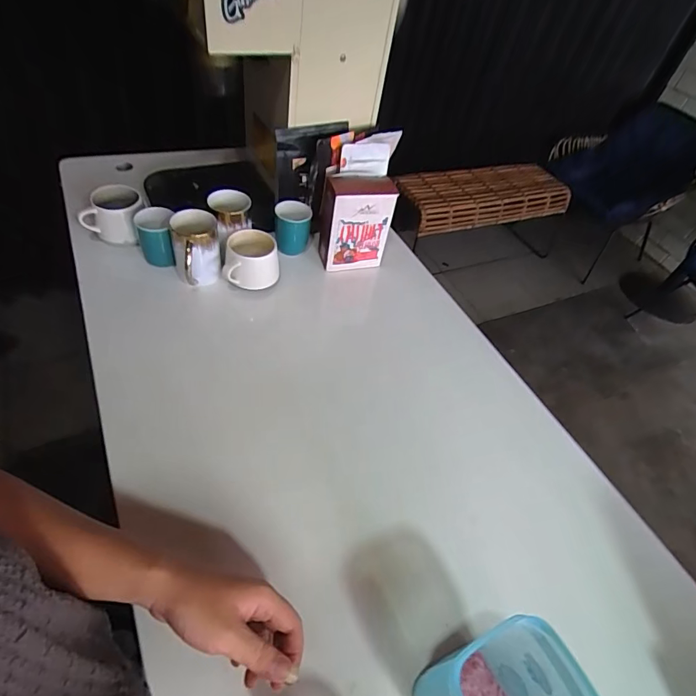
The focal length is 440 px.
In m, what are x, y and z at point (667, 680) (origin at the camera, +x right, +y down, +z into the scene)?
(0.335, 0.349, 0.459)

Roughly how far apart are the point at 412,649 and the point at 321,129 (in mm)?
768

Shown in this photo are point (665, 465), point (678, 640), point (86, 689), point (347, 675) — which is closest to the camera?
point (86, 689)

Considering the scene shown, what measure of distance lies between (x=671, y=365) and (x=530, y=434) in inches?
79.83

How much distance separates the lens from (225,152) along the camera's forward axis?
3.485 feet

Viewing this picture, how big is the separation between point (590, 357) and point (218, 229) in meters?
2.016

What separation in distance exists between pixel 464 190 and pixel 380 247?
1.617m

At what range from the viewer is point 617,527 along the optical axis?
1.737 feet

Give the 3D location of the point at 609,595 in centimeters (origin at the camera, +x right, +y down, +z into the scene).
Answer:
(30.4, 28.7, 50.7)

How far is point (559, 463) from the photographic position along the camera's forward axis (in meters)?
0.578

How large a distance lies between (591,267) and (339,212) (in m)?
2.381

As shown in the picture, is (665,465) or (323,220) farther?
(665,465)

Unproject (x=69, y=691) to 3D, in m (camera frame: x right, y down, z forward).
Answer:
(-0.166, 0.205, 0.260)

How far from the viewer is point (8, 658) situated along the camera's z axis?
21.6 cm

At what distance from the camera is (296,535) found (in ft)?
1.748

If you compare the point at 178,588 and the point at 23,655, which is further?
the point at 178,588

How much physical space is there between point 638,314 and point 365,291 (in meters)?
2.152

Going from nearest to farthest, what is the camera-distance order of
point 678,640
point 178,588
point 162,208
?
point 178,588
point 678,640
point 162,208

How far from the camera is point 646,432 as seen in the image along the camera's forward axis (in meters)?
1.888

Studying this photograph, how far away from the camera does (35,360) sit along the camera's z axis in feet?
5.410

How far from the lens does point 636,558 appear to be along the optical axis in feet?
1.686

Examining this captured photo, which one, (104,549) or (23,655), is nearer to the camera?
(23,655)

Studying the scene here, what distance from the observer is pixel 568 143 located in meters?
2.425
